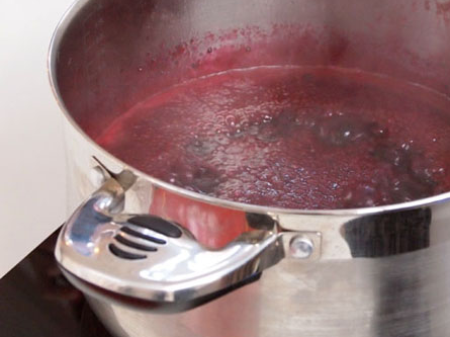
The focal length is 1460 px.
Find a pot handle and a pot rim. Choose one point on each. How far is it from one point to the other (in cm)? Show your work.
Pot handle: at (160, 255), depth: about 65.4 cm
Pot rim: at (301, 211), depth: about 65.2 cm
Gap across the image: about 6.7 cm
Depth gap = 65.4 - 65.2 = 0.2 cm
Distance = sqrt(gap across the image^2 + depth gap^2) = sqrt(6.7^2 + 0.2^2) = 6.7 cm
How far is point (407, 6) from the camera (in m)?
0.94
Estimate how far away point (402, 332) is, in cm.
70.6
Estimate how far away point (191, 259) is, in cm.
65.3
